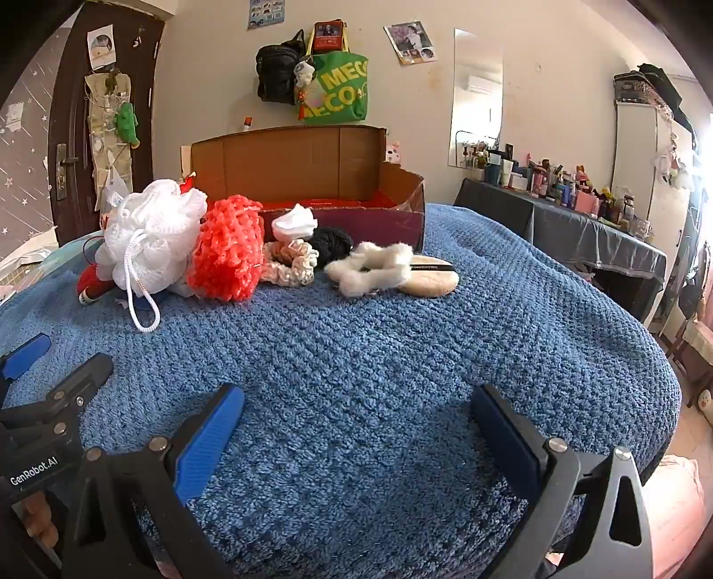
- range to the cluttered side table @ (561, 227): 0.72m
- the blue towel @ (401, 356) or the beige puff @ (430, 276) farther away: The beige puff
- closer to camera (the black ball @ (332, 242) vs the orange-red pouf @ (227, 249)): The orange-red pouf
- point (393, 120) or the open cardboard box @ (303, 177) nearer camera: The open cardboard box @ (303, 177)
